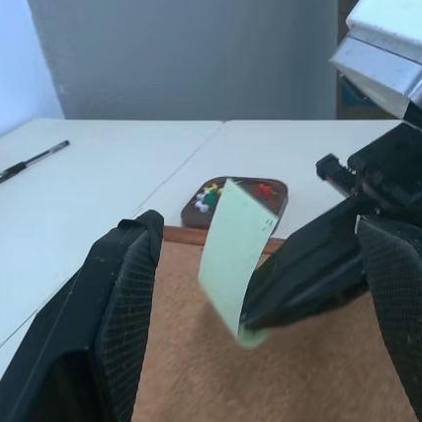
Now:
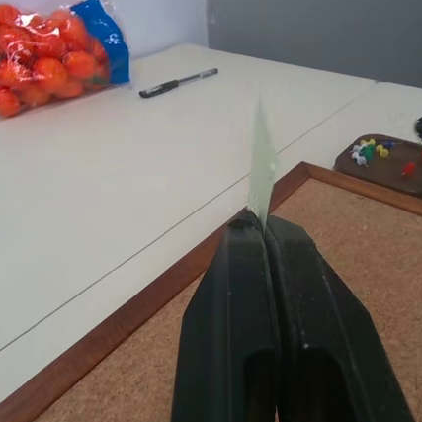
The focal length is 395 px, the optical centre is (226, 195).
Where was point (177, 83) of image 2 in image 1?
[24, 165]
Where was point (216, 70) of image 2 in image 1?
[67, 142]
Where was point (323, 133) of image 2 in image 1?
[173, 186]
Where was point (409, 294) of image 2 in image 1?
hidden
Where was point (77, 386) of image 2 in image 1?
out of view
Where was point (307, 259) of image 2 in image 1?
on the gripper
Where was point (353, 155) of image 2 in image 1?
[196, 204]
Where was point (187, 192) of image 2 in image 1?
[28, 288]
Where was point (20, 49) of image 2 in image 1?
out of view
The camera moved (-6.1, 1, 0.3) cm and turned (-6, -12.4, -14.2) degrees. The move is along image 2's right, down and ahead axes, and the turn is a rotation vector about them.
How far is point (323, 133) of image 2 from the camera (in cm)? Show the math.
Match in image 1: (173, 186)
Lens distortion: small
Corrected for the turn = (173, 186) rotated by (6, 12.4, 14.2) degrees = (267, 143)
Disparity in x = 267 - 323 = -56 px
Pixels from centre = 267 - 226 = 41 px
Depth = (focal length · move right - pixels from centre · move ahead) / disparity = (395 · (-6.1) - 41 · 0.3) / (-56) = (-2409.5 - 12.3) / (-56) = -2421.8 / (-56) = 43.2 cm
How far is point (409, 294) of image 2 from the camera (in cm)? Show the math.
Match in image 1: hidden, so can't triangulate
Depth ≈ 22.0 cm
